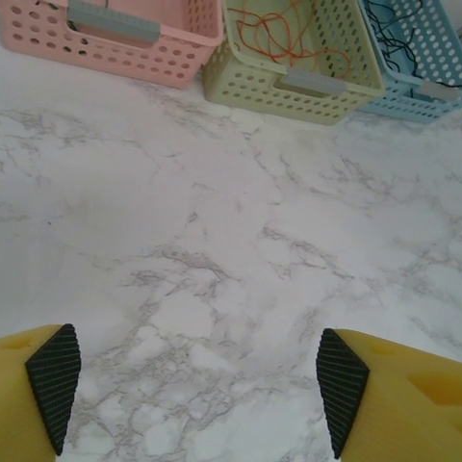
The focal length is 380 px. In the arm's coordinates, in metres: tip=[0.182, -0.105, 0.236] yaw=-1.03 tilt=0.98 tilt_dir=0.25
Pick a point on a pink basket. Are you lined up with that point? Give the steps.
Pink basket: at (36, 29)
Going straight down, the gripper lands at: (83, 376)
Error right in the image ≈ -0.088 m
Error up in the image ≈ 0.293 m
Image right, in the arm's axes = (cos(yaw), sin(yaw)) = (cos(-1.03), sin(-1.03)) = (0.515, -0.857)
Image up, in the arm's axes = (-sin(yaw), cos(yaw)) = (0.857, 0.515)
Move = error right × image right + error up × image up = -0.088 × (0.515, -0.857) + 0.293 × (0.857, 0.515) = (0.206, 0.226) m
New position = tip + move = (0.182, -0.105) + (0.206, 0.226) = (0.388, 0.121) m
Distance to move = √(0.206² + 0.226²) = 0.306 m
Lined up (within 0.02 m)? 0.306 ≥ 0.02, so no
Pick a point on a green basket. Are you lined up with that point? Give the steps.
Green basket: at (318, 90)
Going straight down, the gripper lands at: (83, 376)
Error right in the image ≈ 0.212 m
Error up in the image ≈ 0.311 m
Image right, in the arm's axes = (cos(yaw), sin(yaw)) = (cos(-1.03), sin(-1.03)) = (0.515, -0.857)
Image up, in the arm's axes = (-sin(yaw), cos(yaw)) = (0.857, 0.515)
Move = error right × image right + error up × image up = 0.212 × (0.515, -0.857) + 0.311 × (0.857, 0.515) = (0.376, -0.022) m
New position = tip + move = (0.182, -0.105) + (0.376, -0.022) = (0.558, -0.127) m
Distance to move = √(0.376² + (-0.022)²) = 0.377 m
Lined up (within 0.02 m)? 0.377 ≥ 0.02, so no
